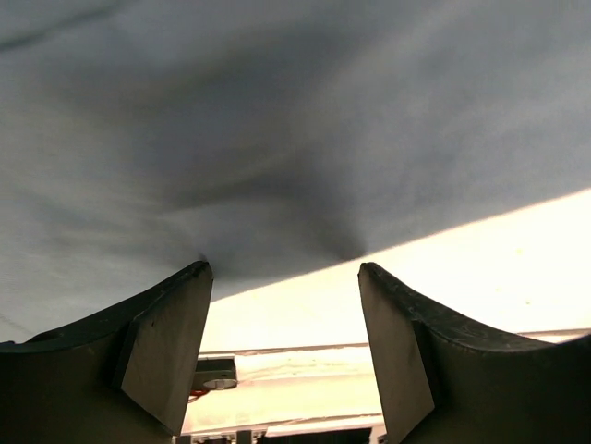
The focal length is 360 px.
the spot at (x=242, y=45) distance from lens: 8.7 cm.
closer to camera (the spot at (x=288, y=135) vs the spot at (x=82, y=80)): The spot at (x=82, y=80).
depth reading for the spot at (x=524, y=405): 4.9 cm.
the spot at (x=173, y=369) z-depth: 10.9 cm.
the spot at (x=266, y=203) depth estimate: 13.8 cm.
estimated depth of the spot at (x=220, y=96): 9.8 cm.
